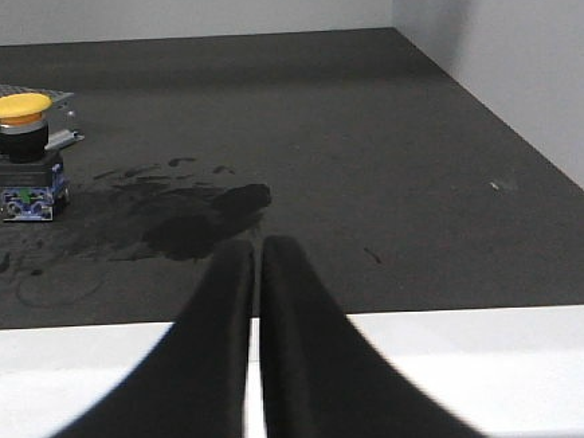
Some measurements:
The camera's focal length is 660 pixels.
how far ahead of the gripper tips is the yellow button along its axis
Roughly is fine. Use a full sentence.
The remaining forward travel before the fingers are even with the yellow button is 277 millimetres.
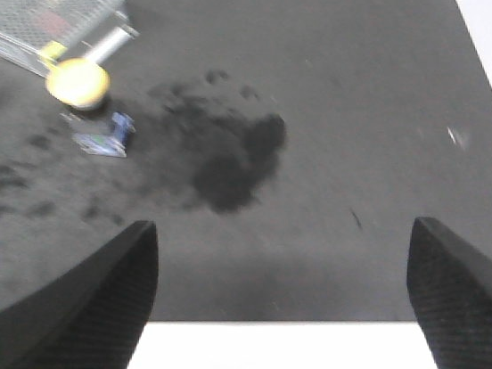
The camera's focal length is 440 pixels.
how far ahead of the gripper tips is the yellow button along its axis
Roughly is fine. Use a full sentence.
The remaining forward travel before the fingers are even with the yellow button is 216 millimetres.
